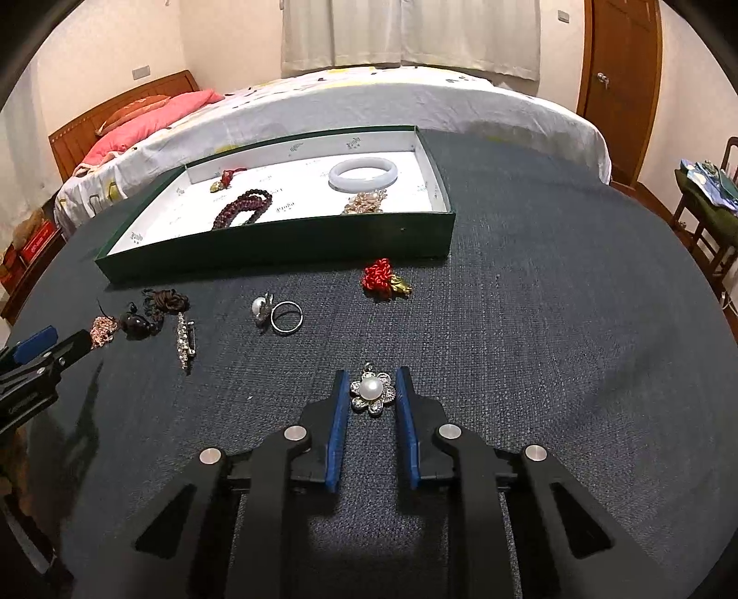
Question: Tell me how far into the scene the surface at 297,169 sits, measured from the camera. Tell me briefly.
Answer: The camera sees the surface at 297,169 at a depth of 0.295 metres.

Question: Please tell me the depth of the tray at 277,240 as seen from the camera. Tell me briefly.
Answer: In camera coordinates, the tray at 277,240 has a depth of 0.170 metres.

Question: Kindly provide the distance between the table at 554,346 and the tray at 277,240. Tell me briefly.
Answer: Straight-line distance, the table at 554,346 to the tray at 277,240: 0.177 metres.

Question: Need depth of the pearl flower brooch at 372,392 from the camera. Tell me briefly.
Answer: In this image, the depth of the pearl flower brooch at 372,392 is roughly 0.121 metres.

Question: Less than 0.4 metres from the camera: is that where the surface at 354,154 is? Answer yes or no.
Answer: yes

